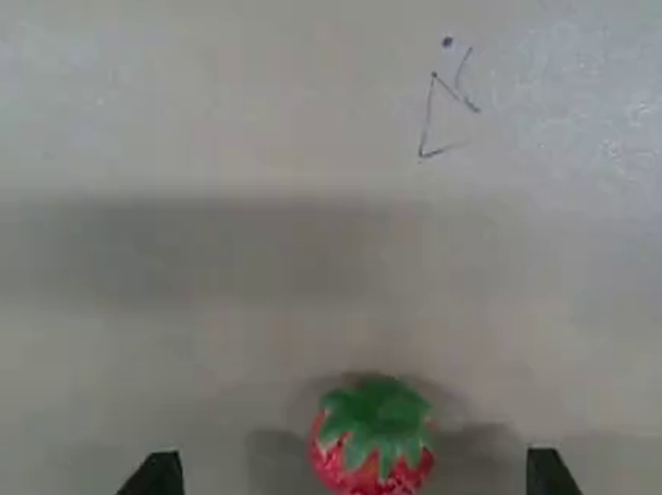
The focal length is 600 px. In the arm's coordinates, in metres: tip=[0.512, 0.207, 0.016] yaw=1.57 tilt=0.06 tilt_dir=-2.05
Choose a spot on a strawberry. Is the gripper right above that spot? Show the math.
Strawberry: at (371, 441)
Spot straight below the gripper: (359, 455)
Gap right in the image ≈ 0.003 m
Gap up in the image ≈ 0.007 m
Image right, in the arm's axes = (cos(yaw), sin(yaw)) = (cos(1.57), sin(1.57)) = (0.001, 1.000)
Image up, in the arm's axes = (-sin(yaw), cos(yaw)) = (-1.000, 0.001)
Move = gap right · image right + gap up · image up = 0.003 · (0.001, 1.000) + 0.007 · (-1.000, 0.001) = (-0.007, 0.003) m
Target = tip + move = (0.512, 0.207) + (-0.007, 0.003) = (0.505, 0.210) m
Length of the move = √((-0.007)² + 0.003²) = 0.008 m
Lined up (within 0.02 m)? 0.008 < 0.02, so yes
